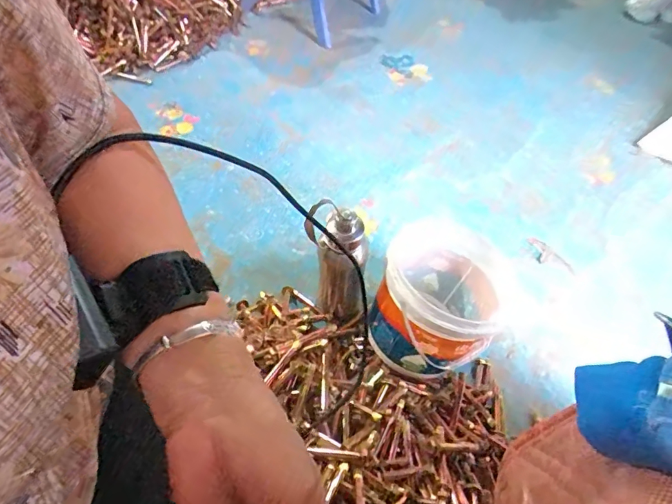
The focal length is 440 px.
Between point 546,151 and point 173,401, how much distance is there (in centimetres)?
125.4

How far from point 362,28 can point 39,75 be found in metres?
1.521

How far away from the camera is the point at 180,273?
25.1 centimetres

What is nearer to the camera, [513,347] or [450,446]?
[450,446]

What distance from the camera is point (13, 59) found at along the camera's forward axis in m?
0.204

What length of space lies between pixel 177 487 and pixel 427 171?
1.073 metres

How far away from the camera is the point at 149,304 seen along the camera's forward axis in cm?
24.5

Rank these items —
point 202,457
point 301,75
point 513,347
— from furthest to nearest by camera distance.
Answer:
point 301,75 > point 513,347 > point 202,457

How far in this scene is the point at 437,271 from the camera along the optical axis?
831 millimetres

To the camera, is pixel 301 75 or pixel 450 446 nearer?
pixel 450 446

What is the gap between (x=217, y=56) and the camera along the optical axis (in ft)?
4.120

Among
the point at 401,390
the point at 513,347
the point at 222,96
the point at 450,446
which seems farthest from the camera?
the point at 222,96

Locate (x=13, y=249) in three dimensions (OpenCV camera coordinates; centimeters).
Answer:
(-13.1, -0.1, 17.9)

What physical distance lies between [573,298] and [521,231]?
19.6cm

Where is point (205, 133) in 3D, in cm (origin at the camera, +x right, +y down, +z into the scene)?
(-33.0, -29.9, 111.2)

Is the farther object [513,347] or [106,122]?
[513,347]

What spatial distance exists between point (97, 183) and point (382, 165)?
0.872 meters

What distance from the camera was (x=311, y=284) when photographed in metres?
0.906

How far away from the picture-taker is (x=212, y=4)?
1.277 metres

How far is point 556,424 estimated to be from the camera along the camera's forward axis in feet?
1.642

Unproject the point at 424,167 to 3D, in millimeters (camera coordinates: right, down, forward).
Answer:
(239, -227, 1187)

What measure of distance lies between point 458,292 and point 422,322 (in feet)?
0.720

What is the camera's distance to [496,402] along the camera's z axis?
0.780m
